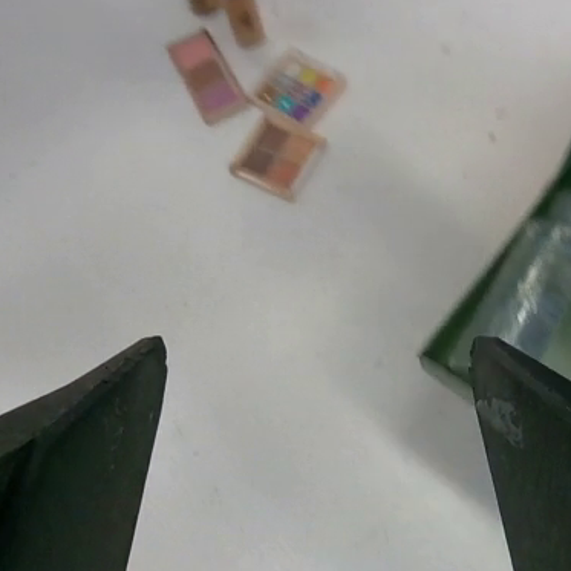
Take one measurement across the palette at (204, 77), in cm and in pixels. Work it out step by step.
Real span ≈ 4.4 cm
Edge pixels: (187, 87), (227, 66)
Span in the image = sqrt((227 - 187)^2 + (87 - 66)^2) = 45 px
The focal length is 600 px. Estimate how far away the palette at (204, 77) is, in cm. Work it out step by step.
Distance = focal length * real span / span in the image = 600 * 4.4 / 45 = 58.7 cm
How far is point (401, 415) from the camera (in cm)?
46.5
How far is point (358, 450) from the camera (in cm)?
45.8
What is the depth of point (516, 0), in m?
0.602
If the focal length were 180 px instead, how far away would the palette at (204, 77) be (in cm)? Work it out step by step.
Distance = focal length * real span / span in the image = 180 * 4.4 / 45 = 17.6 cm
